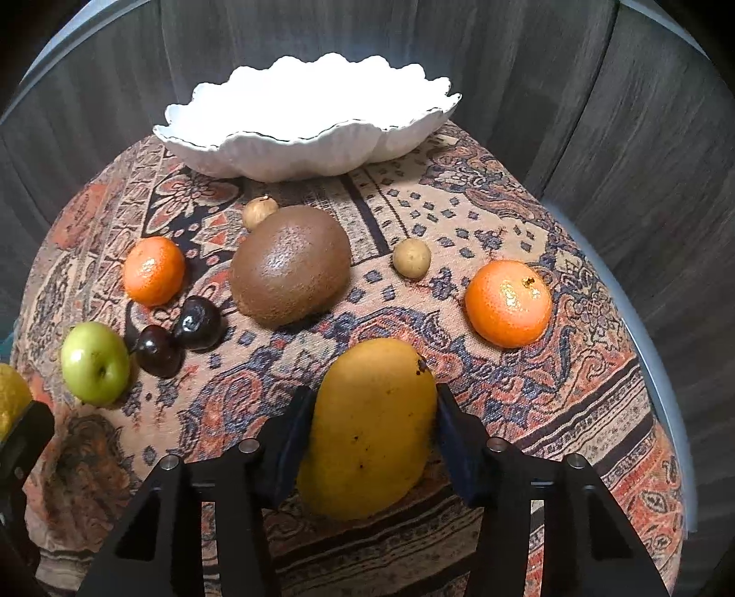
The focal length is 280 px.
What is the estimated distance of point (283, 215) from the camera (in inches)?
4.84

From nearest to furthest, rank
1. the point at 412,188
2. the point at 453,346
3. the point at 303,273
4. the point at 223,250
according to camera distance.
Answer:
the point at 303,273, the point at 453,346, the point at 223,250, the point at 412,188

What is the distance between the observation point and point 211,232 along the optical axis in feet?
0.59

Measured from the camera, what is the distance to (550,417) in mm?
123

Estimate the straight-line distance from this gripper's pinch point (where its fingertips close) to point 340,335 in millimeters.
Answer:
35

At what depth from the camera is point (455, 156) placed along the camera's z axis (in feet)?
0.77

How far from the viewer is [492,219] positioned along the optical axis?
0.19m

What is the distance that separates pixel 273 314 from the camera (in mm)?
122

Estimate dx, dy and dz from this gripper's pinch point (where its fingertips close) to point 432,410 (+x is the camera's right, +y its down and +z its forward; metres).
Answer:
(0.022, -0.002, -0.030)

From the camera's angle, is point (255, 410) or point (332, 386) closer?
point (332, 386)

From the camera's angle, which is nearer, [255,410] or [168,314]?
[255,410]

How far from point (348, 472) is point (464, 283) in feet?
0.41

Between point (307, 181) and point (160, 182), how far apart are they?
0.567 ft

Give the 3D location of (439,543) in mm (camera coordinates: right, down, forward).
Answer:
(31, 103, 96)

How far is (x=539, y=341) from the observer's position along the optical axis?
14.8cm

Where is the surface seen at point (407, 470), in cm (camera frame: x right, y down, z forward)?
(1.3, 5.5, 9.0)

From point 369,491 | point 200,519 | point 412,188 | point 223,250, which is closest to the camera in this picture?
point 200,519

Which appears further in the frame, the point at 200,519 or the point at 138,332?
the point at 138,332

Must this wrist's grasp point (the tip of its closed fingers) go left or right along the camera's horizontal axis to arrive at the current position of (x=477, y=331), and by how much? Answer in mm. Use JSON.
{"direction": "right", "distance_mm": 54}

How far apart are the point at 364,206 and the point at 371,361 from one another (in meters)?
0.13

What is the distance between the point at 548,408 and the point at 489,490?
0.09m

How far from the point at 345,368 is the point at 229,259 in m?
0.12

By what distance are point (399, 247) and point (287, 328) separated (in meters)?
0.07

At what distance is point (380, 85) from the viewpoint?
256 mm

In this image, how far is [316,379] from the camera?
13.3cm

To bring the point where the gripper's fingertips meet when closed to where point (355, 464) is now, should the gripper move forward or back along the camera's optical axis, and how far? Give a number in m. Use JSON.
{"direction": "back", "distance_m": 0.043}

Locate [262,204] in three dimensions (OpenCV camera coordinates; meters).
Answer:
(-0.070, -0.072, 0.163)
